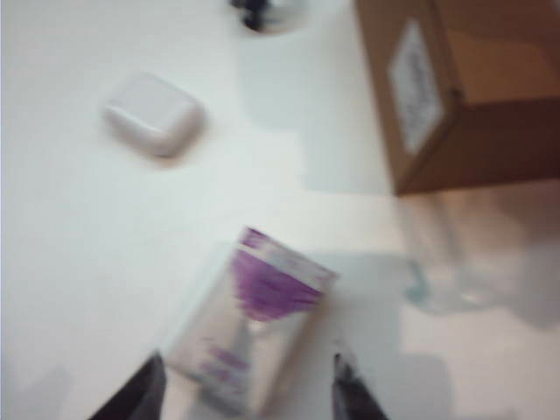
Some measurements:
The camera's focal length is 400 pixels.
Of point [46, 14] and point [115, 185], the more distant from the viewpoint is point [46, 14].
Judging by eye, point [195, 280] is 8.7 inches from the camera.
In the real scene, point [402, 350] and point [115, 185] are separated by 7.5 inches, point to point.
